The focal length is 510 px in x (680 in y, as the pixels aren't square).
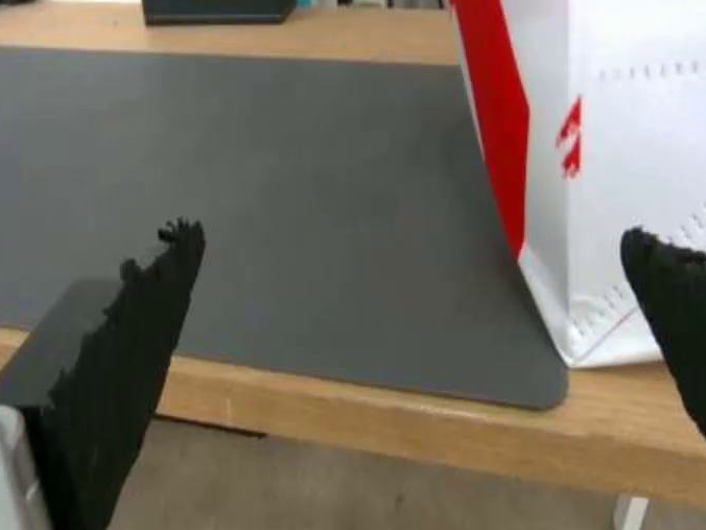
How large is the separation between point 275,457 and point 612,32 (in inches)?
43.76

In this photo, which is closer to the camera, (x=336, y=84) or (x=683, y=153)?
(x=683, y=153)

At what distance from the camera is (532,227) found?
25.0 cm

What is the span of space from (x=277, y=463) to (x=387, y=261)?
3.146ft

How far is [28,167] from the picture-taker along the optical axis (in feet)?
1.321

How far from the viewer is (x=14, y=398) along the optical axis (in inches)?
2.98

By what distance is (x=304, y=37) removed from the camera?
2.180 feet

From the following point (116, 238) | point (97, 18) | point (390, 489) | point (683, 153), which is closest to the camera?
point (683, 153)

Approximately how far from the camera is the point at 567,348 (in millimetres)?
250

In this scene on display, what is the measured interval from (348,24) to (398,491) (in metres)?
0.752

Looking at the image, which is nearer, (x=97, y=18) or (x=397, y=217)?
(x=397, y=217)

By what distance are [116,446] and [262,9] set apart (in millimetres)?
700

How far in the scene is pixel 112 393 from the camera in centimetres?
8.9

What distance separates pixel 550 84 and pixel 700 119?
5.9cm

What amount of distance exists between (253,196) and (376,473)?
890 mm

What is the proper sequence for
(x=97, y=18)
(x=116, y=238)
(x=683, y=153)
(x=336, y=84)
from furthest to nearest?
1. (x=97, y=18)
2. (x=336, y=84)
3. (x=116, y=238)
4. (x=683, y=153)

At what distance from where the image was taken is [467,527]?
1.053m

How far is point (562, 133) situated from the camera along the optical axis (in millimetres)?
213

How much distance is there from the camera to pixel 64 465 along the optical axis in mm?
78

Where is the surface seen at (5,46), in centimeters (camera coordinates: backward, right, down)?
(-65.7, -44.5, -21.1)

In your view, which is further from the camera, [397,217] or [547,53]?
[397,217]

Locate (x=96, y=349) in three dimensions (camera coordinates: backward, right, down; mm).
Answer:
(-85, -42, 10)

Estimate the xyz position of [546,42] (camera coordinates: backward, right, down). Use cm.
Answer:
(-20.5, 8.0, -6.9)
